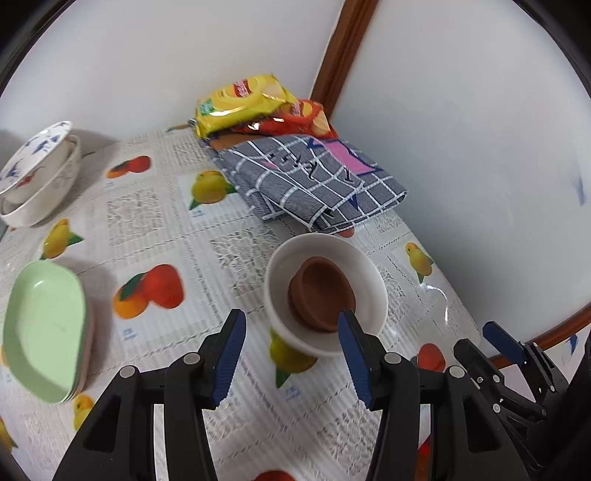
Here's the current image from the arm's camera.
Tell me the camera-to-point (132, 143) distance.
32.1 cm
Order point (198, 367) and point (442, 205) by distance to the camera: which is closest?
point (198, 367)
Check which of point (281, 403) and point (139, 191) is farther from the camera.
point (139, 191)
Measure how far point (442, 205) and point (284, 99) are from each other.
38.5 cm
